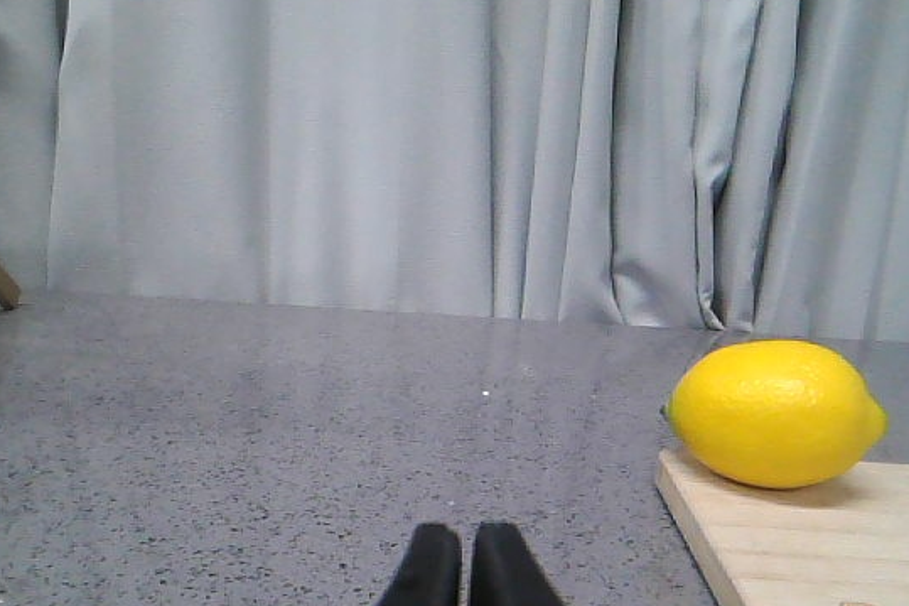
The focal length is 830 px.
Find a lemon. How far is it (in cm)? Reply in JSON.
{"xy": [779, 414], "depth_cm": 34.4}
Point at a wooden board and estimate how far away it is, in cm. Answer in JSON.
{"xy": [859, 583], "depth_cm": 30.5}
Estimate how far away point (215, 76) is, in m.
0.65
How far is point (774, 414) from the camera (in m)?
0.34
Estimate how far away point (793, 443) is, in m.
0.34
